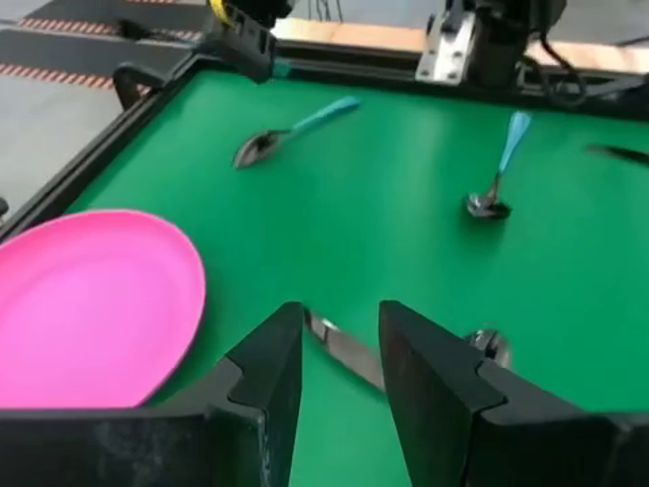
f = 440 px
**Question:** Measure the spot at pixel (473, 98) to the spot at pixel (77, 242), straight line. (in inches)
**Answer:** 17.0 inches.

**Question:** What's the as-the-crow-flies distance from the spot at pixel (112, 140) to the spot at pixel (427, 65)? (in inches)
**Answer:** 14.3 inches.

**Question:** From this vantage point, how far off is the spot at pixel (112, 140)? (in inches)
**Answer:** 17.8 inches.

